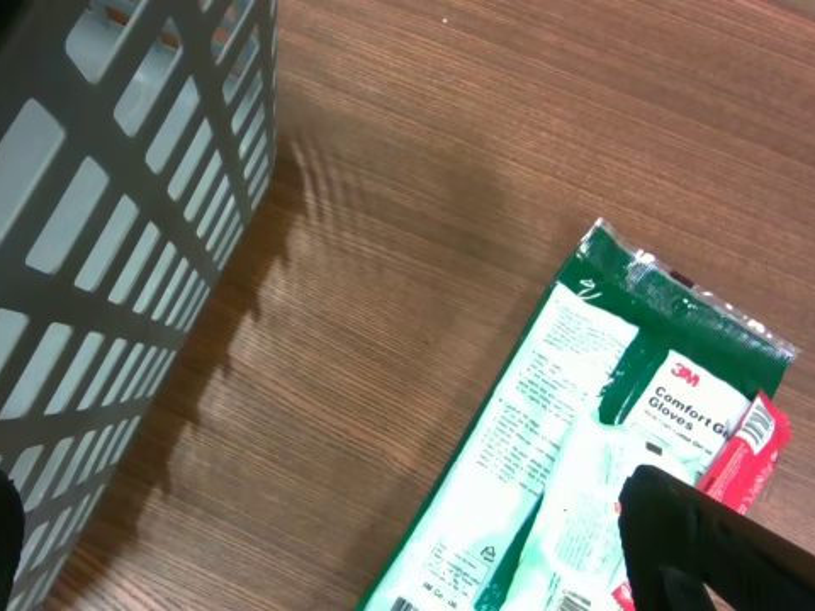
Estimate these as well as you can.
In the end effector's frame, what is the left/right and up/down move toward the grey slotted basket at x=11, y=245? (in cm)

6.8 cm left / 3.3 cm up

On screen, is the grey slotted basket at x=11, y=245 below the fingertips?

no

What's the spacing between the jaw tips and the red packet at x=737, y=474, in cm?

29.6 cm

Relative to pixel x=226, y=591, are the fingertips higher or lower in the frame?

higher

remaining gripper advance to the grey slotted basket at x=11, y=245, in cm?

4.0 cm

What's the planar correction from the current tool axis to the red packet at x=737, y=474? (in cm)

21.5 cm right / 13.5 cm down

